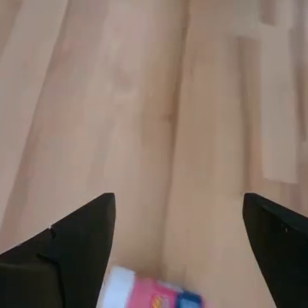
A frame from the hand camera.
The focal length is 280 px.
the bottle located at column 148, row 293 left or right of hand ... left
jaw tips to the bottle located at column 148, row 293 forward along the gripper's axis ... 5.4 cm
